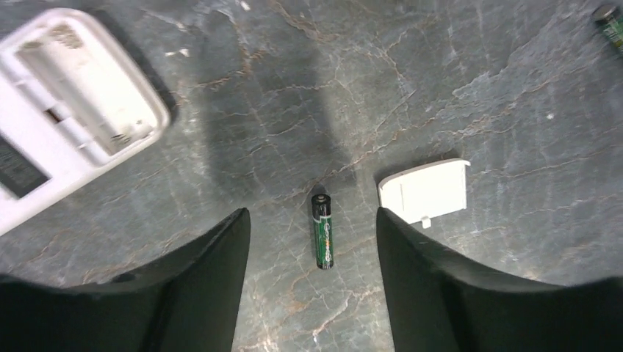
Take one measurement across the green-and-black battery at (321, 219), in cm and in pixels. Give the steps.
True size ≈ 4.3 cm
Edge pixels: (320, 193), (324, 269)
Size in pixels = √((324 − 320)² + (269 − 193)²) = 76 px
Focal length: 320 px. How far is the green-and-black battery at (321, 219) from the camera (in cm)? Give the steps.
Depth = focal length × true size / size in pixels = 320 × 4.3 / 76 = 18.1 cm
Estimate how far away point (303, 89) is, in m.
0.145
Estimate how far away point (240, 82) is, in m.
0.139
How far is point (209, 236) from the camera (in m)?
0.108
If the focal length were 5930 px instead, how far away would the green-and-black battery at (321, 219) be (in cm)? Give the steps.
Depth = focal length × true size / size in pixels = 5930 × 4.3 / 76 = 335.5 cm
